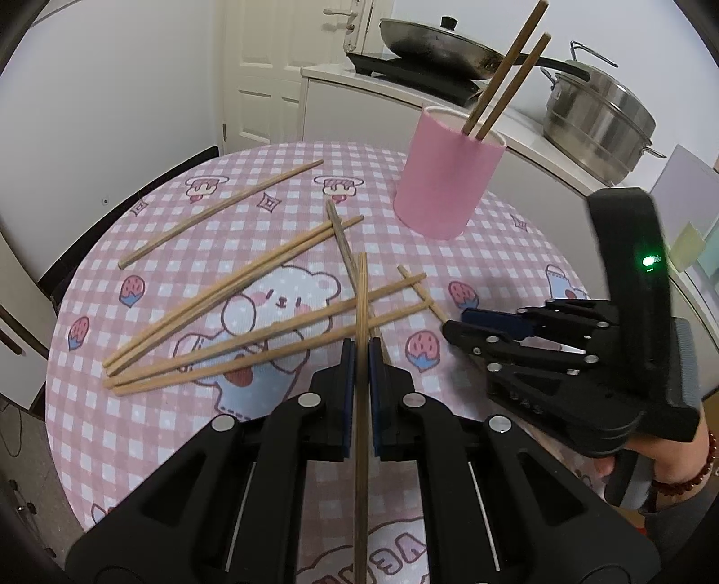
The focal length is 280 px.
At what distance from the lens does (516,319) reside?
0.17 m

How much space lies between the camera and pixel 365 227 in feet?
0.84

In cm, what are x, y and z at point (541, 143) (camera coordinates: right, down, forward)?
(37.3, -27.7, 43.9)

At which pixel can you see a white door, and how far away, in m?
(265, 67), 0.964 m

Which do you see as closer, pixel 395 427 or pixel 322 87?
pixel 395 427

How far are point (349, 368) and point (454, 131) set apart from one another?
0.596ft

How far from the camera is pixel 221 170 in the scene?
28.0 cm

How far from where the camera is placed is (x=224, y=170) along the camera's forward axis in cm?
28.2

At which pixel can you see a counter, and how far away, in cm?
(341, 85), 45.2 cm

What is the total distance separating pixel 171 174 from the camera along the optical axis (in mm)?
1256

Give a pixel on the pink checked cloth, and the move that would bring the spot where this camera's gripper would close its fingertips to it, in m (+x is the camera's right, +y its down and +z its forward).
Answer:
[516, 251], offset (0.174, -0.064, 0.148)

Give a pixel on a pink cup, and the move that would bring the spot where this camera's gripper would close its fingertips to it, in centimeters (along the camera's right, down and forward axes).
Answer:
(444,175), offset (6.8, -11.8, 8.1)

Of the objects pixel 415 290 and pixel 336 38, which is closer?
pixel 415 290

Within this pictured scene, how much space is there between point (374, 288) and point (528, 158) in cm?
38.7

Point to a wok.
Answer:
(436,40)

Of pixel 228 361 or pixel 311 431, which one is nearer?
pixel 311 431

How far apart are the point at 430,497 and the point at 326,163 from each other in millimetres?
337

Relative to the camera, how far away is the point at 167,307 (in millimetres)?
167

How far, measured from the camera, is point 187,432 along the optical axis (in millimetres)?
120

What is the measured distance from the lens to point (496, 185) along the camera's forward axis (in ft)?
1.46

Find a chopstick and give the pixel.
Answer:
[360,404]

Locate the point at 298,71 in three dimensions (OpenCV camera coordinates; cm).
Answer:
(-27.0, -88.0, 92.8)

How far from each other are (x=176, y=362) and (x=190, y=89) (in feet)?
5.23
